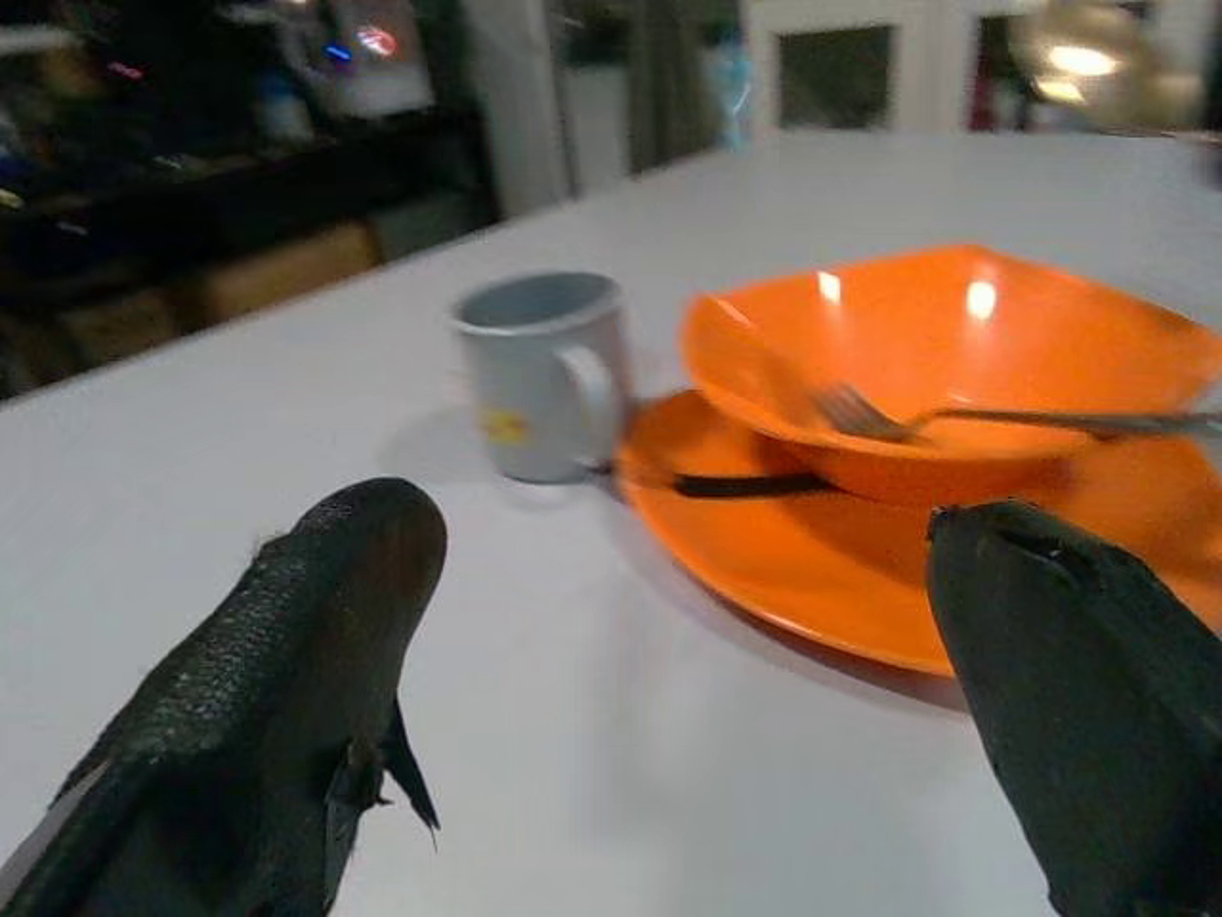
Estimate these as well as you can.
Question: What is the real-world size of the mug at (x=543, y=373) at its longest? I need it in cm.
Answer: Somewhere around 10.5cm.

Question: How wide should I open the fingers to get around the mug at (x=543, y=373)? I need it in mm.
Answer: Around 73mm, I'd say.

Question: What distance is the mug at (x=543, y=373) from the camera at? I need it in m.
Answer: I'd say 0.326m.

